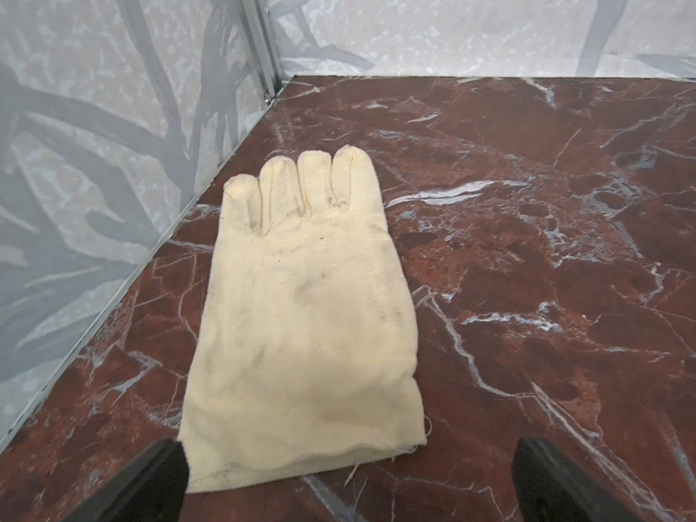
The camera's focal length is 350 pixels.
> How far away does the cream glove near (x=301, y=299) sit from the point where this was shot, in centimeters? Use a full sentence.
Relative to the camera, the cream glove near (x=301, y=299) sits at a depth of 23.1 centimeters.
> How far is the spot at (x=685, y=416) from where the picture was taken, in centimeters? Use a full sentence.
The depth of the spot at (x=685, y=416) is 16.8 centimeters.
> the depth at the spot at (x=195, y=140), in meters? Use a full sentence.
The range from the camera to the spot at (x=195, y=140) is 0.402 meters.
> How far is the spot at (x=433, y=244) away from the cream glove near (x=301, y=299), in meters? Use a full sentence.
Measured point to point, the spot at (x=433, y=244) and the cream glove near (x=301, y=299) are 0.103 meters apart.
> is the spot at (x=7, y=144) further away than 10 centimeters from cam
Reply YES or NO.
YES
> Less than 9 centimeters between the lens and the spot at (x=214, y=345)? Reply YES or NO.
NO
